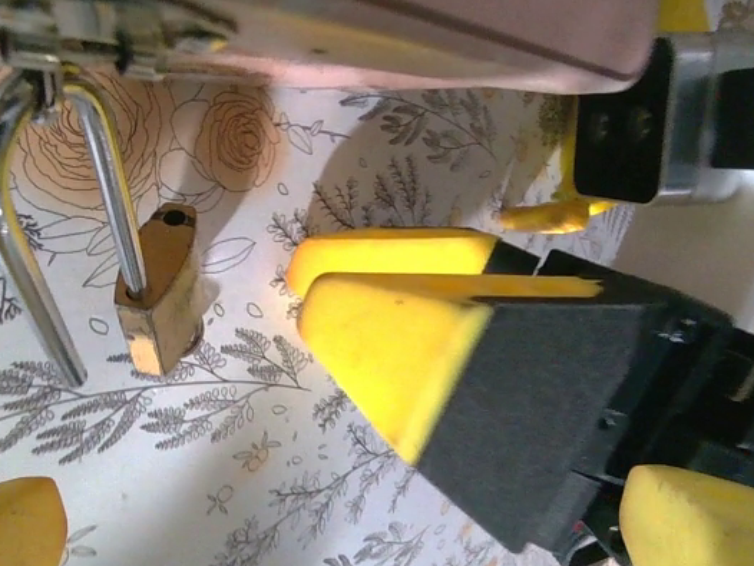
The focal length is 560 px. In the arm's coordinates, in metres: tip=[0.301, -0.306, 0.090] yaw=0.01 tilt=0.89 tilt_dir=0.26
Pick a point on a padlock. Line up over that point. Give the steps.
Padlock: at (161, 323)
Spot straight below the gripper: (121, 391)
Error right in the image ≈ -0.002 m
Error up in the image ≈ 0.023 m
Image right, in the arm's axes = (cos(yaw), sin(yaw)) = (cos(0.01), sin(0.01)) = (1.000, 0.010)
Image up, in the arm's axes = (-sin(yaw), cos(yaw)) = (-0.010, 1.000)
Move = error right × image right + error up × image up = -0.002 × (1.000, 0.010) + 0.023 × (-0.010, 1.000) = (-0.002, 0.023) m
New position = tip + move = (0.301, -0.306) + (-0.002, 0.023) = (0.299, -0.283) m
Distance to move = √((-0.002)² + 0.023²) = 0.023 m
Lined up before the move (within 0.02 m)? 0.023 ≥ 0.02, so no
